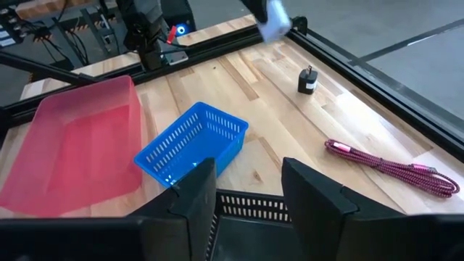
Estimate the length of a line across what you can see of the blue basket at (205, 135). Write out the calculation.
Physical size: about 15.2 cm
Edge pixels: (159, 181), (232, 116)
Apparent size = sqrt((232 - 159)^2 + (181 - 116)^2) = 98 px
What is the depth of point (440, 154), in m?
0.354
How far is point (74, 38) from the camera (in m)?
1.407
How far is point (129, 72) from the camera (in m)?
0.608
